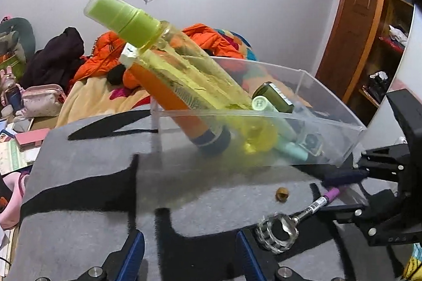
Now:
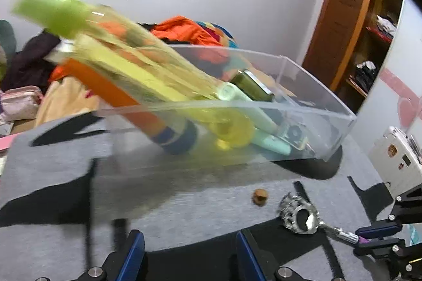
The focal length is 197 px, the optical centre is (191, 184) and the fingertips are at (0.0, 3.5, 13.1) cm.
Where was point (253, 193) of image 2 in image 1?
[276, 191]
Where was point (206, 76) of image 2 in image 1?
[238, 86]
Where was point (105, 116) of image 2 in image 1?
[153, 117]
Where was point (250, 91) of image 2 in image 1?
[273, 102]
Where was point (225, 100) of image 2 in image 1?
[257, 110]
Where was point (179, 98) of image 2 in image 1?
[220, 106]
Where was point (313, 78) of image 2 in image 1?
[327, 90]
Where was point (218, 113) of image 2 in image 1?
[249, 121]
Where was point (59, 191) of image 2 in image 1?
[101, 181]
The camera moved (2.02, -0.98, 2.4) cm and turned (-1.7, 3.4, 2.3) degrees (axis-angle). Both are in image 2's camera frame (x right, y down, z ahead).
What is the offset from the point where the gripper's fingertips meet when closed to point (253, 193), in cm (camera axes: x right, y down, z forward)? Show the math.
In image 1: (276, 191)
Lens distortion: small
With the camera's turn undone = (276, 191) rotated by (1.7, -3.4, -2.3) degrees = (263, 182)
Parallax in y = 182 - 193 = -11 px
Pixels from centre = 182 - 184 = -2 px
Depth = (focal length · move down - pixels from centre · move ahead) / parallax = (197 · (-0.98) - (-2) · 2.4) / (-11) = (-193.06 - (-4.8)) / (-11) = -188.26 / (-11) = 17.1 cm
Right of the camera ≈ 5.6 cm
Down from the camera ≈ 0.8 cm
Offset = (right, down, depth) - fingertips = (5.6, 0.8, 17.1) - (0.0, 3.5, 13.1) = (5.6, -2.7, 4.0) cm
Is that point where the fingertips would close? no
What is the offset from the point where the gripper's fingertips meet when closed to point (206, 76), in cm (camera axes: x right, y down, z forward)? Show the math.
In image 1: (238, 86)
Lens distortion: too large to triangulate
Estimated depth ≈ 13.1 cm
Right of the camera ≈ 1.2 cm
Down from the camera ≈ -8.1 cm
Offset = (right, down, depth) - fingertips = (1.2, -8.1, 13.1) - (0.0, 3.5, 13.1) = (1.2, -11.6, 0.0) cm
Is that point where the fingertips would close? no
